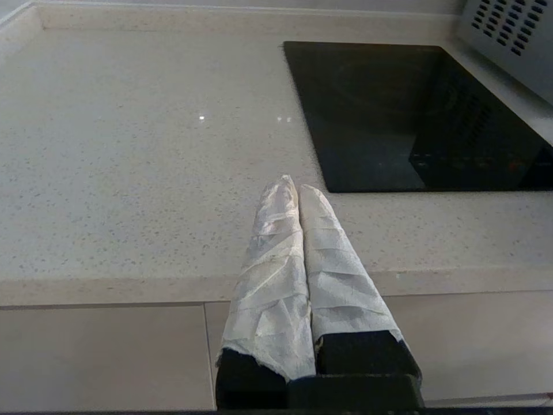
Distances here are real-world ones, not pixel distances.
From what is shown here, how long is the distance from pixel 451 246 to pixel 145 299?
0.936 feet

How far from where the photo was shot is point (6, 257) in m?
0.31

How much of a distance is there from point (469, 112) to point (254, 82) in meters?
0.32

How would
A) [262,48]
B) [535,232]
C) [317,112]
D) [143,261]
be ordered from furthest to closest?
[262,48]
[317,112]
[535,232]
[143,261]

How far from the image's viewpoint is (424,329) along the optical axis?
38.2cm

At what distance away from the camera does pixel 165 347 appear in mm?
356

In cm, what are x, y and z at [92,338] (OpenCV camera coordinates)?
(-17.1, 12.1, 33.5)

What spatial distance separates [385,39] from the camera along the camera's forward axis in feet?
2.47

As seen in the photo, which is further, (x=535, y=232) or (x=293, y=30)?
(x=293, y=30)

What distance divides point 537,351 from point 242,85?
52.0 centimetres

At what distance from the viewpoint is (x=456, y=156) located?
469 mm

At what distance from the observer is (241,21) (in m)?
0.74

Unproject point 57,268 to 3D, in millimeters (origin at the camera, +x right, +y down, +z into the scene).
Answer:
(-189, 53, 310)

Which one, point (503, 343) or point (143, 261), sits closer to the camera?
point (143, 261)

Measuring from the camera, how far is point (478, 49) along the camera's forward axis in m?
0.70

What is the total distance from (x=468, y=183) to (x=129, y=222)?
0.37 m

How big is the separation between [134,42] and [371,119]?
1.522ft

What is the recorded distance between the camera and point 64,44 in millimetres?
652

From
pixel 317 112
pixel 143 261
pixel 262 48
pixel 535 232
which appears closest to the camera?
pixel 143 261

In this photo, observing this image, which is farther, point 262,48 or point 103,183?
point 262,48

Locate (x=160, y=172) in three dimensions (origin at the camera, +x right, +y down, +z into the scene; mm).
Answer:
(-130, -39, 410)

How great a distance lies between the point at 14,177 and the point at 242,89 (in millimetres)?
330

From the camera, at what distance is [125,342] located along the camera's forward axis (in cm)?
34.3
